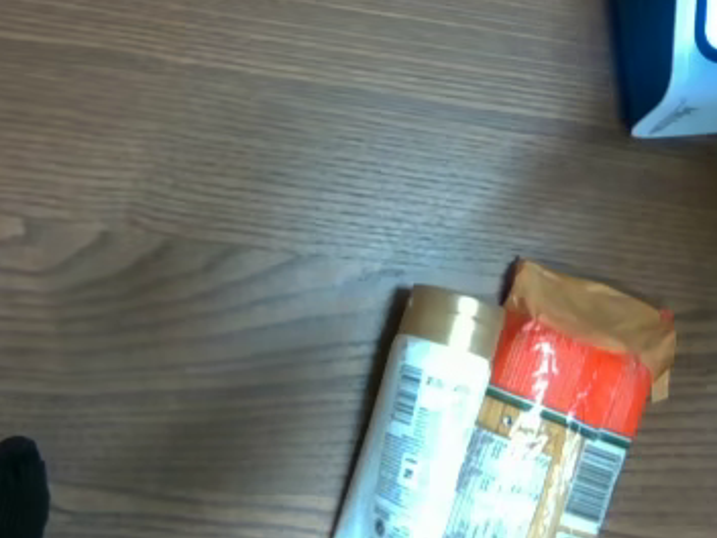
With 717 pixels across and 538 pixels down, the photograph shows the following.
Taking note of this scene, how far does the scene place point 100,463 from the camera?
0.326 metres

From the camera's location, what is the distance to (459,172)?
353 millimetres

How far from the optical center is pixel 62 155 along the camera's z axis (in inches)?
13.01

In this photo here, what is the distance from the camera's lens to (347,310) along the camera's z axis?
34.3 cm

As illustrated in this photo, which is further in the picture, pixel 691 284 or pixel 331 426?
pixel 691 284

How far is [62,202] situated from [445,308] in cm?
19.4

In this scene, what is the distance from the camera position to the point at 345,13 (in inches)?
13.80

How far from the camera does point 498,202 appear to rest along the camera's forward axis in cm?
35.5

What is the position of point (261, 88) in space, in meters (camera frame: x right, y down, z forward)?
(-0.050, -0.094, 0.343)

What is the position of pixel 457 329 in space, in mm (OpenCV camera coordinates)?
(46, 28, 306)

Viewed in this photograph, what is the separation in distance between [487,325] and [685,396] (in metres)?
0.138

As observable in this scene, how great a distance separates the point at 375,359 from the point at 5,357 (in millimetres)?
179

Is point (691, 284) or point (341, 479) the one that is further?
point (691, 284)

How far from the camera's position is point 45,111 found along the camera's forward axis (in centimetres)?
33.1

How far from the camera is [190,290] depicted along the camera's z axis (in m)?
0.335

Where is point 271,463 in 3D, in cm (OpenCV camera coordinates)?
(-4.3, 9.7, 33.5)

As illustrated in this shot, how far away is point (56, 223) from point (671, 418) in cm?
33.9

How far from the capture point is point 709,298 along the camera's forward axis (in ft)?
1.204

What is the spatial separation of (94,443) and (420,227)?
0.634 ft

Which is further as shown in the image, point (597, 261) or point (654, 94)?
point (597, 261)

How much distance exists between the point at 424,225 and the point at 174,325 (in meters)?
0.137
